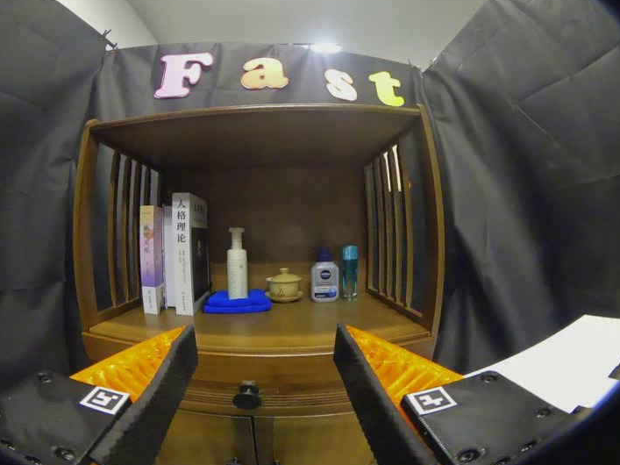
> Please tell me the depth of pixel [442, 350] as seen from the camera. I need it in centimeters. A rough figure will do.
105 centimeters
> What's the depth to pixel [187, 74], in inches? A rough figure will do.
44 inches
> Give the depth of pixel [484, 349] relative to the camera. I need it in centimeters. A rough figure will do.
86 centimeters
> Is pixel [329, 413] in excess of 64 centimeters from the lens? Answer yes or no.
no
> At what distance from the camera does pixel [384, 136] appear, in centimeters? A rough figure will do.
50 centimeters
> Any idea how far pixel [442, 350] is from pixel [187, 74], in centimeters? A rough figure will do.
188 centimeters
